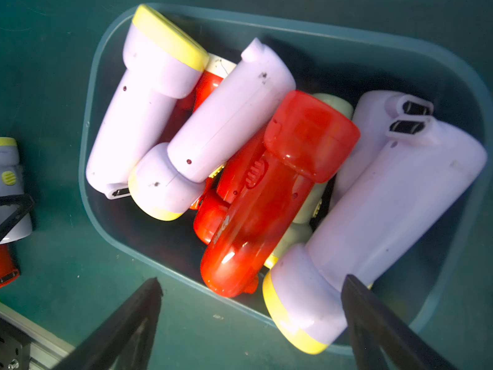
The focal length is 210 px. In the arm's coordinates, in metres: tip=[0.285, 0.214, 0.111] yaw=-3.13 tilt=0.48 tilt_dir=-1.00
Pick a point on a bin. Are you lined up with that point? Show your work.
Bin: pixel (345, 62)
Going straight down, the gripper lands at: (266, 264)
Offset right in the picture ~ 0.043 m
Offset up in the picture ~ 0.114 m
Picture right, in the arm's axes = (cos(yaw), sin(yaw)) = (cos(-3.13), sin(-3.13)) = (-1.000, -0.012)
Picture up, in the arm's axes = (-sin(yaw), cos(yaw)) = (0.012, -1.000)
Move = offset right * picture right + offset up * picture up = 0.043 * (-1.000, -0.012) + 0.114 * (0.012, -1.000) = (-0.042, -0.115) m
Target = tip + move = (0.285, 0.214) + (-0.042, -0.115) = (0.243, 0.099) m
Length of the move = sqrt((-0.042)**2 + (-0.115)**2) = 0.122 m
Lined up (within 0.02 m)? 0.122 >= 0.02, so no
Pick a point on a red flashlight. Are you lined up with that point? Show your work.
Red flashlight: pixel (311, 137)
Going straight down, the gripper lands at: (266, 264)
Offset right in the picture ~ 0.024 m
Offset up in the picture ~ 0.069 m
Picture right, in the arm's axes = (cos(yaw), sin(yaw)) = (cos(-3.13), sin(-3.13)) = (-1.000, -0.012)
Picture up, in the arm's axes = (-sin(yaw), cos(yaw)) = (0.012, -1.000)
Move = offset right * picture right + offset up * picture up = 0.024 * (-1.000, -0.012) + 0.069 * (0.012, -1.000) = (-0.023, -0.069) m
Target = tip + move = (0.285, 0.214) + (-0.023, -0.069) = (0.262, 0.145) m
Length of the move = sqrt((-0.023)**2 + (-0.069)**2) = 0.073 m
Lined up (within 0.02 m)? 0.073 >= 0.02, so no
